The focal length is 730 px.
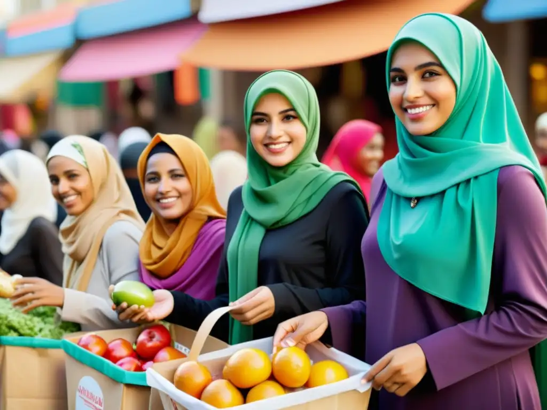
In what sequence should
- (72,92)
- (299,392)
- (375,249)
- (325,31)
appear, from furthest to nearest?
(72,92) → (325,31) → (375,249) → (299,392)

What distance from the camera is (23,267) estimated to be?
416cm

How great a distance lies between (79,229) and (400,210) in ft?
6.27

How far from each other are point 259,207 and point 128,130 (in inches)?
284

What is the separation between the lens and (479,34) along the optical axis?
82.9 inches

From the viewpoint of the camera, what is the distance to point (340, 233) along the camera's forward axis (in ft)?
8.43

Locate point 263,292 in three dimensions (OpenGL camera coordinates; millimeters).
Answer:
(-32, -284, -2371)

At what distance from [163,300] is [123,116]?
13.7 meters

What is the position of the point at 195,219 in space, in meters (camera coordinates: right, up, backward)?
(-0.35, -0.07, -3.31)

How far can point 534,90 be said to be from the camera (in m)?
8.02

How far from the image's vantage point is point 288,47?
6426mm

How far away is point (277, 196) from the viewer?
2.70 m

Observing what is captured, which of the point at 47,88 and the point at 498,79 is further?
the point at 47,88

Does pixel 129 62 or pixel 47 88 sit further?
pixel 47 88

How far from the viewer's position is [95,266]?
3412mm

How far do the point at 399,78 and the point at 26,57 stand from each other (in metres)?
12.6

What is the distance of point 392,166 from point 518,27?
21.0ft

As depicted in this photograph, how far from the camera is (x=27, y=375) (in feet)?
10.3

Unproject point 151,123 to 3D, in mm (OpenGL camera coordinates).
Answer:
(-2444, 1631, -14617)

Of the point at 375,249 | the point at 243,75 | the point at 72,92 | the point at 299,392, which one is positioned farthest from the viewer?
the point at 72,92

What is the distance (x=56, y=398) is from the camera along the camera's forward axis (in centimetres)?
318

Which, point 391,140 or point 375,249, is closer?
point 375,249

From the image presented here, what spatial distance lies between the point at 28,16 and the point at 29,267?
12808mm
